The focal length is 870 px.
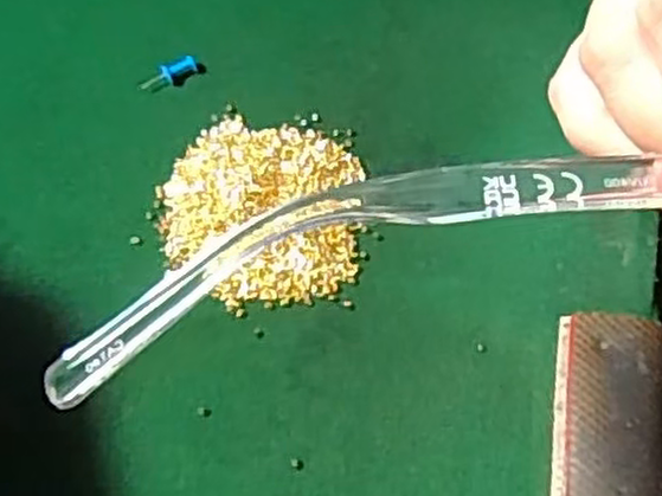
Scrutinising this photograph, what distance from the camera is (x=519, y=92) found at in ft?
1.079

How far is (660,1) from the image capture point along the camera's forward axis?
0.137 meters

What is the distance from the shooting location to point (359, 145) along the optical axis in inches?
12.81

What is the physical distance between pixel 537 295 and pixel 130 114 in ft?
0.560

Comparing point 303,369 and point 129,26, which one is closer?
point 303,369

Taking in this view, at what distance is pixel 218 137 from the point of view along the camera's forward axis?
1.083ft

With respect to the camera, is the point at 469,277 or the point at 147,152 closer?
the point at 469,277

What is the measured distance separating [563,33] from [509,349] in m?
0.136

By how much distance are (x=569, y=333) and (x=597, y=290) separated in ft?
0.063

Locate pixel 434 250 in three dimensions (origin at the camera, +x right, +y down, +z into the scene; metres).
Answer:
(0.036, 0.001, 0.301)

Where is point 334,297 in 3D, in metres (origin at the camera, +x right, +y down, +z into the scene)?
(0.002, 0.017, 0.298)

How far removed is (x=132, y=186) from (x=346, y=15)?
111 millimetres

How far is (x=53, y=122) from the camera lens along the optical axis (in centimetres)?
35.0

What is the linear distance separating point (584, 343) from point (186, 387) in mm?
128

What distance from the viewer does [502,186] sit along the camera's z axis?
0.435 feet

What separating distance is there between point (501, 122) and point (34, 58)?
194 millimetres

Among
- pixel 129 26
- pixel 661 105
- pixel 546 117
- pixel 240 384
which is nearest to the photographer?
pixel 661 105

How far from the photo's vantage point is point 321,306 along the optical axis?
29.7 centimetres

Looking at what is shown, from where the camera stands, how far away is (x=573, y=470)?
258 mm

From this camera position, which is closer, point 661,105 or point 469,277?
point 661,105

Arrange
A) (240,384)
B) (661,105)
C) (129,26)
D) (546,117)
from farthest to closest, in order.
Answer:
1. (129,26)
2. (546,117)
3. (240,384)
4. (661,105)

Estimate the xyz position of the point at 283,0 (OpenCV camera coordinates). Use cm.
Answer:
(-2.0, -10.5, 36.6)

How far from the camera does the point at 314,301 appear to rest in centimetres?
29.8
